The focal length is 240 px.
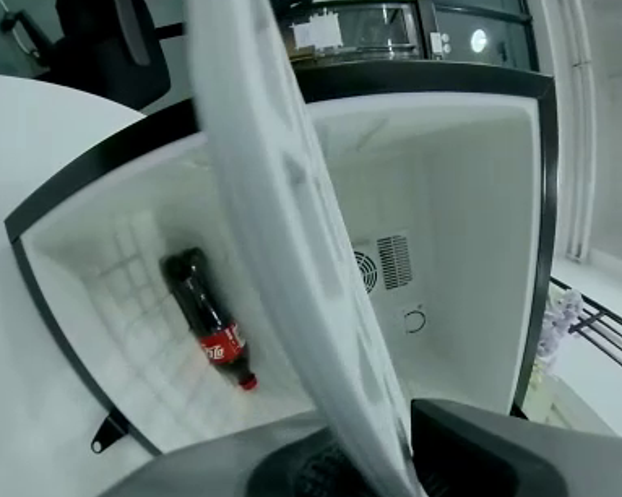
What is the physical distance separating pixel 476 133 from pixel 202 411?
0.464 metres

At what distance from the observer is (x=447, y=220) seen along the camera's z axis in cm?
28.9

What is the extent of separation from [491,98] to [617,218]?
15.099 feet

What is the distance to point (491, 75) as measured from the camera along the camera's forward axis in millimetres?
118

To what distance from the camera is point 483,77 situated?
0.120 metres

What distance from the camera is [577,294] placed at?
0.194 meters

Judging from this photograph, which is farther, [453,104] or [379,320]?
[379,320]

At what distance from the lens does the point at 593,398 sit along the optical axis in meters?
0.752

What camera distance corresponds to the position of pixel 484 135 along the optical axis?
0.546 ft

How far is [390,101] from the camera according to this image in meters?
0.131

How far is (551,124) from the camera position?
0.397ft

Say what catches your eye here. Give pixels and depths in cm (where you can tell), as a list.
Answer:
- bottle (208, 317): 34.9 cm
- shelf (276, 164)

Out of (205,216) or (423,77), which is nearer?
(423,77)

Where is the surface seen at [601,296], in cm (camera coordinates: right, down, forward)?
(361.2, 51.3, 165.3)

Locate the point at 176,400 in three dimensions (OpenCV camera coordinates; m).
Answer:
(-0.181, 0.180, 0.277)

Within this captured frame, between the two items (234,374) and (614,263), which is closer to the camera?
(234,374)

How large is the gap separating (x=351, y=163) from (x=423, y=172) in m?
0.105

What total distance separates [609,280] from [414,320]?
4234 millimetres
